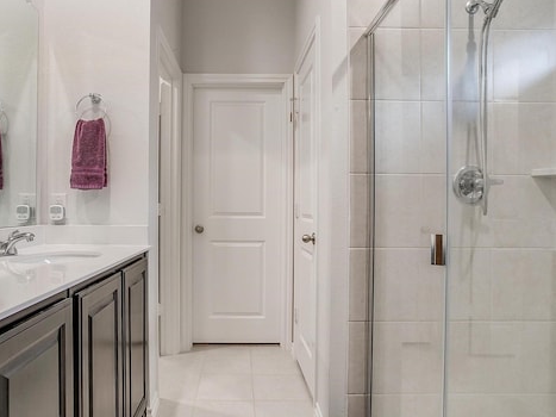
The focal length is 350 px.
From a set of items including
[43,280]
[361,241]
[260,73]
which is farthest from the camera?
[260,73]

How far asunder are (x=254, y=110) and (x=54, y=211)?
5.06ft

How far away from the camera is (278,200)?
2604mm

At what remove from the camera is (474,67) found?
121cm

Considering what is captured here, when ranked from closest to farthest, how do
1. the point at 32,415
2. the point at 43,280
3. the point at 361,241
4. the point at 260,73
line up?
the point at 32,415 < the point at 43,280 < the point at 361,241 < the point at 260,73

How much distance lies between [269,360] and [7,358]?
1.97m

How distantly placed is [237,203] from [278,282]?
26.5 inches

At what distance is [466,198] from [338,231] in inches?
20.2

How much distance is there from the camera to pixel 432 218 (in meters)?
1.25

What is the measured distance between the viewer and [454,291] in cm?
115

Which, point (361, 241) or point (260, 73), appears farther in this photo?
point (260, 73)

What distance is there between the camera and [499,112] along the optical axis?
125cm

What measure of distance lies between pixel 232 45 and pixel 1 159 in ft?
5.65

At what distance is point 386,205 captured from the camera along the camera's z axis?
1459 mm

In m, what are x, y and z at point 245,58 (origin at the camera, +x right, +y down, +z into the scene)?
(-0.24, -1.09, 2.54)

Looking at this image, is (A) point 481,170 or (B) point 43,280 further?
(A) point 481,170

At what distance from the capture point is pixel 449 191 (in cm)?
117

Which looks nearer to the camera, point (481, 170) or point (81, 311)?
point (81, 311)

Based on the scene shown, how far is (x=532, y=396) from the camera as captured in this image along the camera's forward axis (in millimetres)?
1312

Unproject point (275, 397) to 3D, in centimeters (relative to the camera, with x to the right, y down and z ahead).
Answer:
(-2, 105, 192)

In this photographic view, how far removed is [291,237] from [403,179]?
1.25 meters

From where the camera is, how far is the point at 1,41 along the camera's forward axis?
140 centimetres

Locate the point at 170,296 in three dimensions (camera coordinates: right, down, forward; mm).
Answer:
(-748, 607, 2335)
